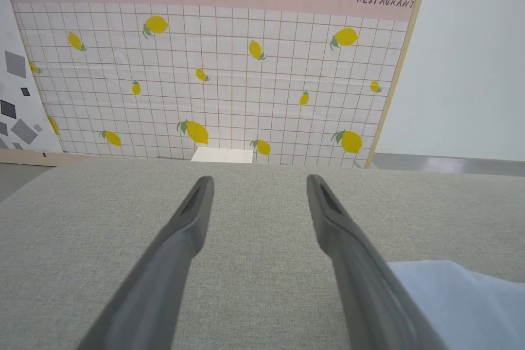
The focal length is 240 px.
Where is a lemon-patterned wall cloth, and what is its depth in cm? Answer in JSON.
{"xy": [168, 79], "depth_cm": 80.9}
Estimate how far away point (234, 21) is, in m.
0.717
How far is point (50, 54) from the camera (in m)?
0.774
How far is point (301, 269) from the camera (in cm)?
22.3
